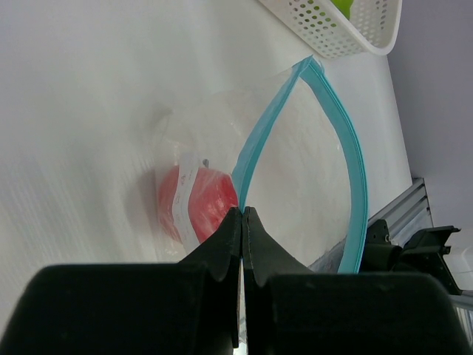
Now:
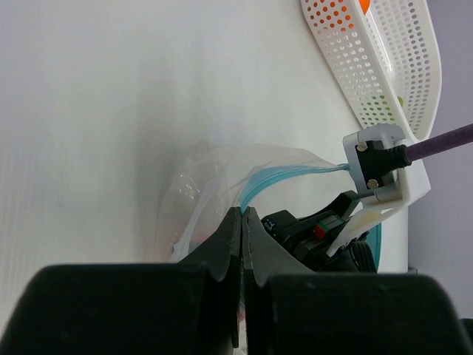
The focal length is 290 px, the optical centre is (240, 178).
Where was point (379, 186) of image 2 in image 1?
moved
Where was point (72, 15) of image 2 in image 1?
out of view
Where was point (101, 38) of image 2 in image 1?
out of view
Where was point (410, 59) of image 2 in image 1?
out of view
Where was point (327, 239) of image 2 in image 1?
moved
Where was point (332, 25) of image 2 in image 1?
out of view
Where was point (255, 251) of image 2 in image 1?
on the gripper
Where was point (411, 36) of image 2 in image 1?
out of view
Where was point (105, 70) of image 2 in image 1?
out of view
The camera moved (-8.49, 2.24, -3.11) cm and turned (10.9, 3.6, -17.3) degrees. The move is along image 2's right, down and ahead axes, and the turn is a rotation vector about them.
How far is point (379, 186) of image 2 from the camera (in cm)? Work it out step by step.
Match in image 1: it moved, so can't triangulate
Depth: about 14.6 cm
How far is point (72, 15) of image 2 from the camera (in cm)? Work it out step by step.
Match in image 1: out of view, so can't triangulate
Depth: about 21.6 cm
